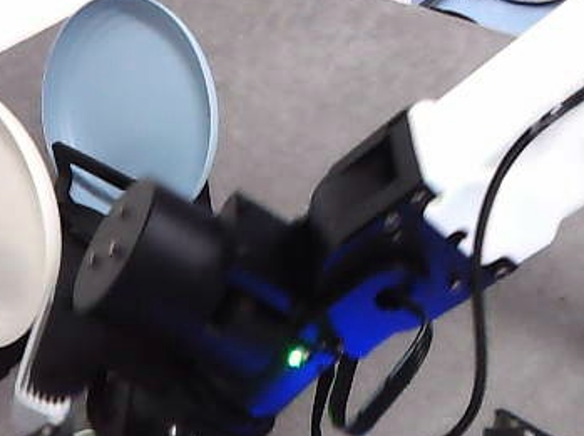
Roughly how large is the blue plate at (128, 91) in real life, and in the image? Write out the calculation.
Physical size ≈ 14.3 cm
Edges: (110, 165), (166, 7)
Size in pixels = √((166 - 110)² + (165 - 7)²) = 168 px
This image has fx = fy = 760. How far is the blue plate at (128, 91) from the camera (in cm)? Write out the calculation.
Depth = focal length × physical size / size in pixels = 760 × 14.3 / 168 = 64.7 cm
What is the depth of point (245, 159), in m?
0.755
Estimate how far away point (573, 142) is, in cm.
27.9
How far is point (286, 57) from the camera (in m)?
0.891
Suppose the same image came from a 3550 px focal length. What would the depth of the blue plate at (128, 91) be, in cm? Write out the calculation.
Depth = focal length × physical size / size in pixels = 3550 × 14.3 / 168 = 302.2 cm
